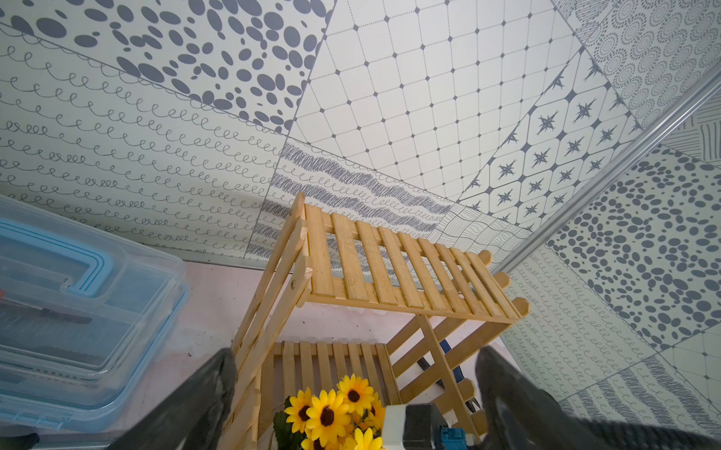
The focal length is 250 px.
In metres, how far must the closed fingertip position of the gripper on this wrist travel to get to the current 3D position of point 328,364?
0.376

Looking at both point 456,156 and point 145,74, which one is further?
point 456,156

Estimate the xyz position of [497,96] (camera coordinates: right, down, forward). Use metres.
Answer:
(0.258, -0.209, 0.459)

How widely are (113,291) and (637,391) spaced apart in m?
0.988

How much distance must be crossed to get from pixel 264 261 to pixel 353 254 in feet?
1.246

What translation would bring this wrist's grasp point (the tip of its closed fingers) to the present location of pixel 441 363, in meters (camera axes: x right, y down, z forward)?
(0.119, 0.137, 0.253)

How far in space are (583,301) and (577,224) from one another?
0.200 metres

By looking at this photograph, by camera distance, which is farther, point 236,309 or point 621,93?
point 621,93

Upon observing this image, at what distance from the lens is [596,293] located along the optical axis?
2.170 feet

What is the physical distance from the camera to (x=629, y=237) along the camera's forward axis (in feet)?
2.061

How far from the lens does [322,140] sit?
16.63 inches

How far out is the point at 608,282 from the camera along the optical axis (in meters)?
0.644

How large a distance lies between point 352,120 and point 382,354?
0.406m

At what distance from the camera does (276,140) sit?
40.2 centimetres

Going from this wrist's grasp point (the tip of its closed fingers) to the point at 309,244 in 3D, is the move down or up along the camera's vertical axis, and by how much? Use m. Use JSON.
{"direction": "up", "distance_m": 0.030}

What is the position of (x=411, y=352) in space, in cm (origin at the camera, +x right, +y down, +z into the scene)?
(9.3, 20.7, 42.0)

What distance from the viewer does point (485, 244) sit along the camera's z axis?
758mm

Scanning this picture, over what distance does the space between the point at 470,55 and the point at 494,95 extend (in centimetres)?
9.5

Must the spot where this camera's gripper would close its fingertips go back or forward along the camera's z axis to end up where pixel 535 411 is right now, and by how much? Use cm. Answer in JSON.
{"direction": "back", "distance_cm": 2.9}

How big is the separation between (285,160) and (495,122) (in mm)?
406

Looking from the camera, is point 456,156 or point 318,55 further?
point 456,156

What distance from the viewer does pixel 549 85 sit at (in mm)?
474

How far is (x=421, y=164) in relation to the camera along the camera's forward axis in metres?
0.508

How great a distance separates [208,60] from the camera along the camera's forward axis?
319mm

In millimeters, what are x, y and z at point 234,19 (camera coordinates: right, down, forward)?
(-144, -224, 302)

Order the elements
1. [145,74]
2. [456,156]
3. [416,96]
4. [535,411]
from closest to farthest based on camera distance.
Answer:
1. [535,411]
2. [145,74]
3. [416,96]
4. [456,156]

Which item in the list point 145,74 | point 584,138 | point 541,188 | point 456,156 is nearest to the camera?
point 145,74
